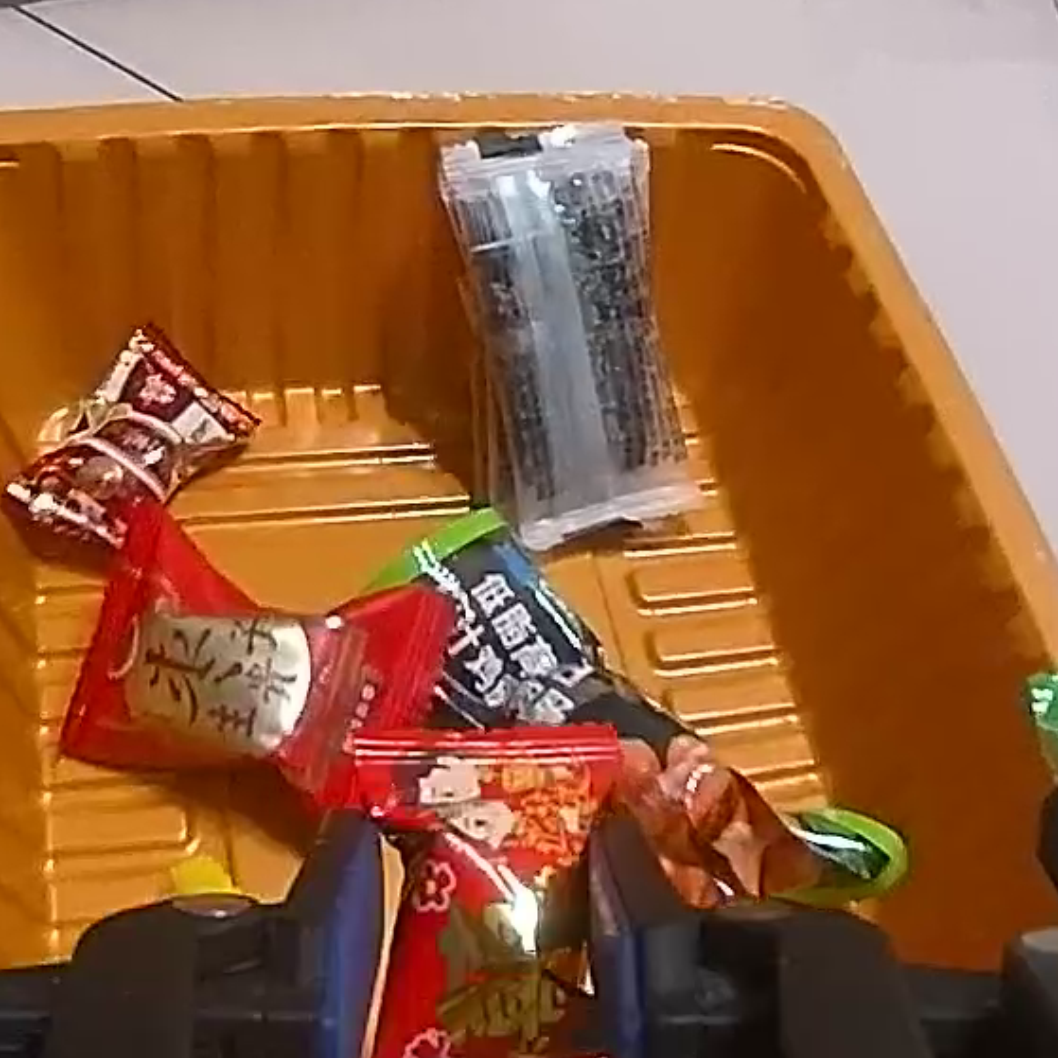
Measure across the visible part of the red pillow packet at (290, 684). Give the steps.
True size ~ 6.2 cm
Opposite edges: (99, 624), (409, 722)
Apparent size = sqrt((409 - 99)**2 + (722 - 624)**2) = 325 px
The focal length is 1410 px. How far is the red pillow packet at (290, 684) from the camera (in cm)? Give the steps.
Distance = focal length * true size / apparent size = 1410 * 6.2 / 325 = 26.9 cm
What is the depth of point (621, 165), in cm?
30.3
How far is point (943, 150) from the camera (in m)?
0.444
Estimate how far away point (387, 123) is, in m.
0.298
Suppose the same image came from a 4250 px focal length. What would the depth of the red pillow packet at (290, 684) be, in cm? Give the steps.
Distance = focal length * true size / apparent size = 4250 * 6.2 / 325 = 81.1 cm
